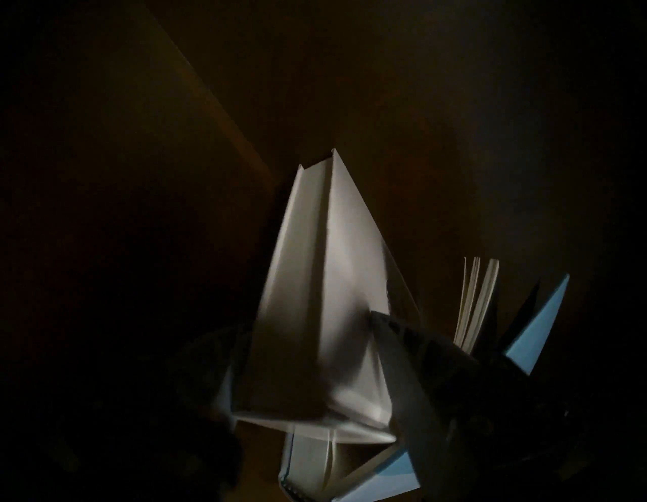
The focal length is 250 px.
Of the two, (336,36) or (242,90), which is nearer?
(336,36)

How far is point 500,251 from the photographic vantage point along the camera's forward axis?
0.726ft

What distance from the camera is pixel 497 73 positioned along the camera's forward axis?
11.8 centimetres

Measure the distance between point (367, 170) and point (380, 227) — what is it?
0.187 ft

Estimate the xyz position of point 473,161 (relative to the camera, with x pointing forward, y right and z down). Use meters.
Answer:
(0.161, 0.106, -0.064)

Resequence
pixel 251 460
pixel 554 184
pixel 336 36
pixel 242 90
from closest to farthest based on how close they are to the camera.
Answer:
pixel 251 460, pixel 336 36, pixel 242 90, pixel 554 184

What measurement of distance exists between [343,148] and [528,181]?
0.472ft

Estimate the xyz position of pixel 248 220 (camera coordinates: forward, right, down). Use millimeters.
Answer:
(149, -45, -20)

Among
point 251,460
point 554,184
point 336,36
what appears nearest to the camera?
point 251,460

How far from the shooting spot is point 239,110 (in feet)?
0.499

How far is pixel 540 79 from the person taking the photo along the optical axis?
0.371 ft

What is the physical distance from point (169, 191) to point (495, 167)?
0.206 metres

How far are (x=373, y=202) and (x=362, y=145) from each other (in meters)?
0.048

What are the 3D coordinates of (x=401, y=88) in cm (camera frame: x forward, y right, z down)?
(13.5, 4.7, -9.7)

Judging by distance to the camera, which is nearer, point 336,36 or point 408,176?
point 336,36

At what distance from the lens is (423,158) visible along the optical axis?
16.5 centimetres

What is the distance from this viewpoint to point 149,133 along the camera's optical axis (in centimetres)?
9.9

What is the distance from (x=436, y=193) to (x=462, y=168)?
0.026m

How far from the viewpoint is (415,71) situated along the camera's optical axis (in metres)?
0.127

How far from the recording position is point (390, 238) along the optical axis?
22.2cm

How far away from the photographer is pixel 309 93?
142 mm

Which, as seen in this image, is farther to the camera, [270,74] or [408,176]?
[408,176]

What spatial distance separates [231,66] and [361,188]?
0.120 metres
